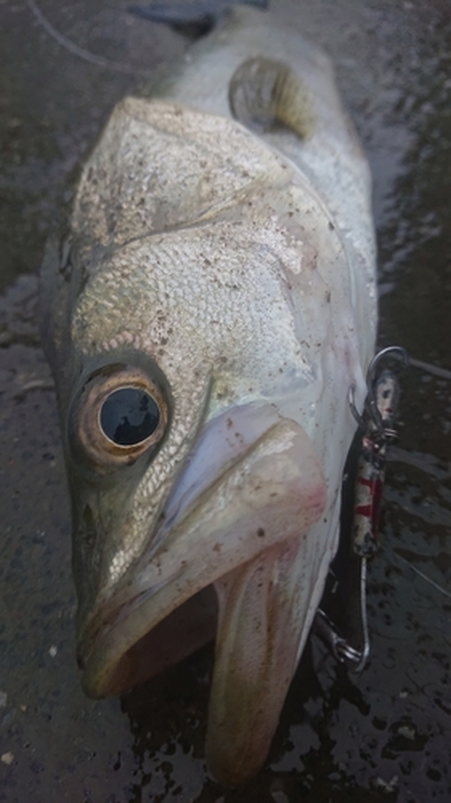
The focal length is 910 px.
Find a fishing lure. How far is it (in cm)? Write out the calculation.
Position in the image: (361, 517)
Edges: (339, 659), (390, 347)
Apparent span = √((390 − 339)² + (659 − 347)²) = 316 px
Actual span ≈ 8.5 cm
Depth = focal length × actual span / apparent span = 910 × 8.5 / 316 = 24.5 cm
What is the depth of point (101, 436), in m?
0.223
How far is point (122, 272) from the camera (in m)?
0.248
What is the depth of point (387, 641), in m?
0.258
